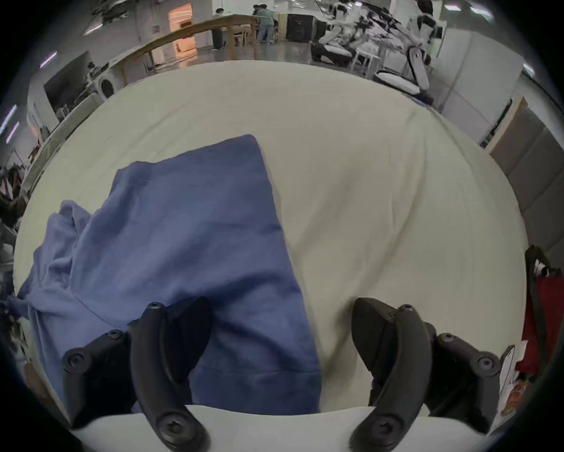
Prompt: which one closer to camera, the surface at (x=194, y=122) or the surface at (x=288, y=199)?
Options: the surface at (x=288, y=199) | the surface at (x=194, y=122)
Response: the surface at (x=288, y=199)

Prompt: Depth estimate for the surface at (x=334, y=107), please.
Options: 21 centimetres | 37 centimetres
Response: 21 centimetres

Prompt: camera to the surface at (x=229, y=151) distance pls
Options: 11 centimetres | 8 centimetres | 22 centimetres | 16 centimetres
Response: 16 centimetres

